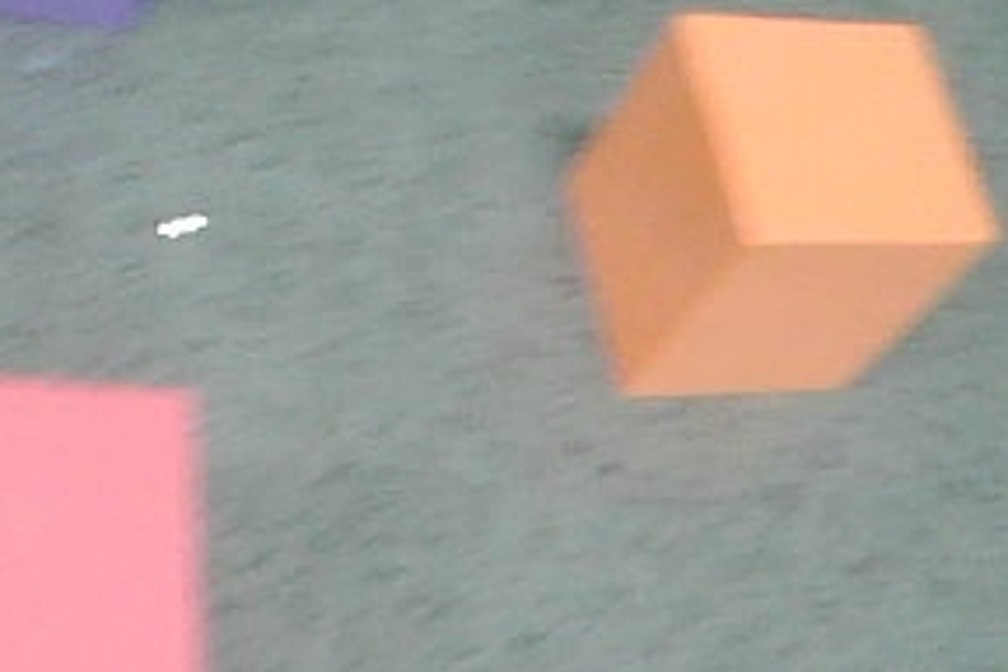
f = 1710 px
Q1. State which way the orange cube located at (778, 194) must move sideways for it to be horizontally centred in the photo.
A1. left

Q2. Do you think the orange cube located at (778, 194) is too wide for the gripper fingers if they open to 12 centimetres? Write 1 for yes and 0 for no.
A2. 0

